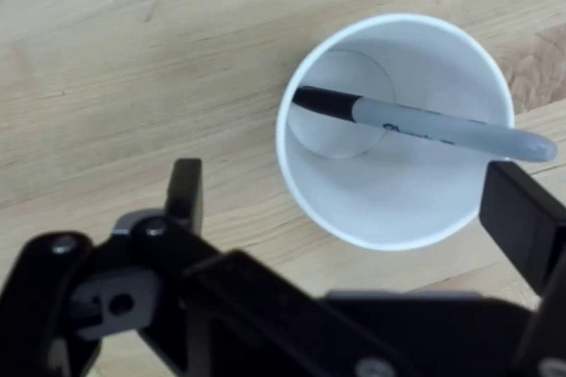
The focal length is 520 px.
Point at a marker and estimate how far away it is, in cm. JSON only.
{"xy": [503, 141], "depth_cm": 18.2}
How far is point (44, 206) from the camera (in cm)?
29.7
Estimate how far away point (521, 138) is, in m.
0.179
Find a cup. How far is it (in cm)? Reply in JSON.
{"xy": [387, 186], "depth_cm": 24.9}
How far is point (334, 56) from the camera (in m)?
0.285
